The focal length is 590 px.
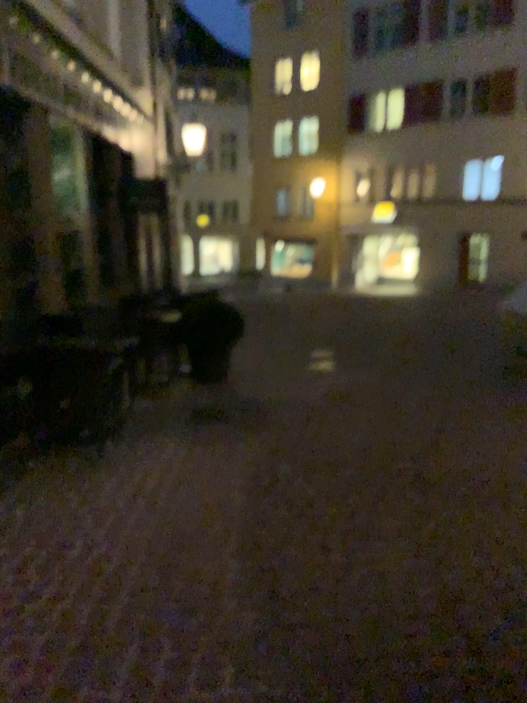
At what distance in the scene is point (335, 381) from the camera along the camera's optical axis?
485 centimetres

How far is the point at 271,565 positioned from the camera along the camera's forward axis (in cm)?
253

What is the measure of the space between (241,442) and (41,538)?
1492 mm

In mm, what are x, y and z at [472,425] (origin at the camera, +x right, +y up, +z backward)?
(1317, -514, -3729)

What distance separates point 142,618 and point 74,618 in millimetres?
253

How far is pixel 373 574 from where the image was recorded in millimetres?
2438

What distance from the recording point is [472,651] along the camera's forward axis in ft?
6.53

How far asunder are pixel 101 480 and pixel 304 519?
1.38 m

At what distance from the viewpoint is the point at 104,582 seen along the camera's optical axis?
8.02ft

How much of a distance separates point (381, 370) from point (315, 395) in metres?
0.73

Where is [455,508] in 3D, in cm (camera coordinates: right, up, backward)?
(89, -76, -274)

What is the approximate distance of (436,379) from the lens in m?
4.67

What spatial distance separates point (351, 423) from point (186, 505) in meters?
1.32

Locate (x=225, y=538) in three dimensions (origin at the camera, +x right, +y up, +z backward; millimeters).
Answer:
(-177, -922, -2818)

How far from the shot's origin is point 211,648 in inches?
79.6

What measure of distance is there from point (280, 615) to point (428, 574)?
633 mm

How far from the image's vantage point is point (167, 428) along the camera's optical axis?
13.9 ft

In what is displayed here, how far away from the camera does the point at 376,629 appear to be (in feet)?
6.87
